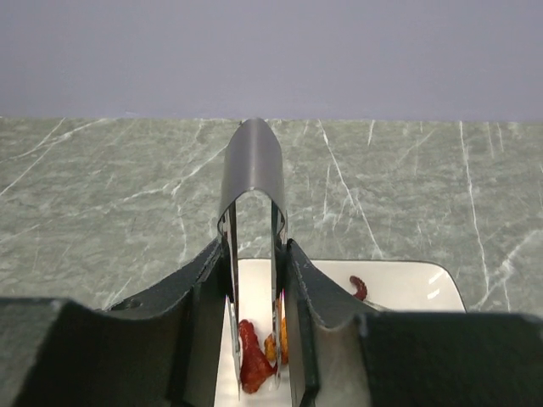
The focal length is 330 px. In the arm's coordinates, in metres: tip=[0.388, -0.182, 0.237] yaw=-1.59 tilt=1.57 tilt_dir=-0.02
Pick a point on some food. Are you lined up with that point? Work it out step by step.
Food: at (257, 369)
Going straight down, the gripper lands at: (253, 359)
Error right in the picture ≈ 0.004 m
Error up in the picture ≈ -0.009 m
Picture right, in the arm's axes = (cos(yaw), sin(yaw)) = (cos(-1.59), sin(-1.59)) = (-0.019, -1.000)
Picture up, in the arm's axes = (-sin(yaw), cos(yaw)) = (1.000, -0.019)
Move = error right × picture right + error up × picture up = 0.004 × (-0.019, -1.000) + (-0.009) × (1.000, -0.019) = (-0.009, -0.004) m
New position = tip + move = (0.388, -0.182) + (-0.009, -0.004) = (0.379, -0.186) m
Length of the move = √((-0.009)² + (-0.004)²) = 0.010 m
Lined up (within 0.02 m)? 0.010 < 0.02, so yes
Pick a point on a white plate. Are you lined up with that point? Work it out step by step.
White plate: at (405, 286)
Going straight down, the gripper lands at: (253, 359)
Error right in the picture ≈ 0.161 m
Error up in the picture ≈ 0.079 m
Picture right, in the arm's axes = (cos(yaw), sin(yaw)) = (cos(-1.59), sin(-1.59)) = (-0.019, -1.000)
Picture up, in the arm's axes = (-sin(yaw), cos(yaw)) = (1.000, -0.019)
Move = error right × picture right + error up × picture up = 0.161 × (-0.019, -1.000) + 0.079 × (1.000, -0.019) = (0.076, -0.163) m
New position = tip + move = (0.388, -0.182) + (0.076, -0.163) = (0.464, -0.345) m
Length of the move = √(0.076² + (-0.163)²) = 0.180 m
Lined up (within 0.02 m)? 0.180 ≥ 0.02, so no
